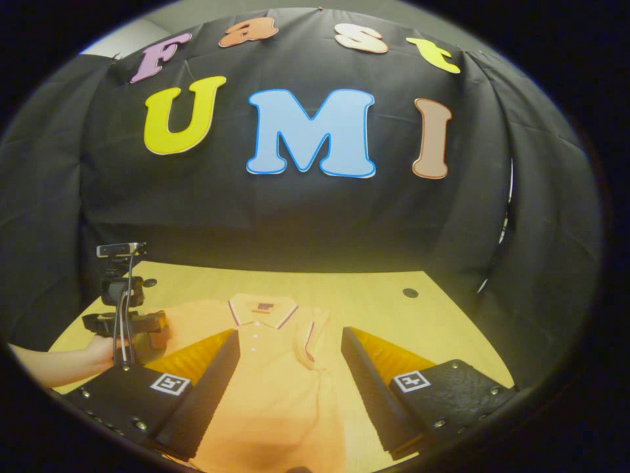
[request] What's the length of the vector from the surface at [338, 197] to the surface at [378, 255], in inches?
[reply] It's about 10.7 in.
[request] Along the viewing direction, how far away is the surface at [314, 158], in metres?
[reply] The surface at [314, 158] sits about 0.532 m away.
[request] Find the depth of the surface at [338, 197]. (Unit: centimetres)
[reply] 58.4 cm.
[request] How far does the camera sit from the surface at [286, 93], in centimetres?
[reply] Its depth is about 45.8 cm.
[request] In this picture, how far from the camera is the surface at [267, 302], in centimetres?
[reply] Roughly 50.9 cm.
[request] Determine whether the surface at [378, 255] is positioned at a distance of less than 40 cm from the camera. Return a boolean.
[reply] false
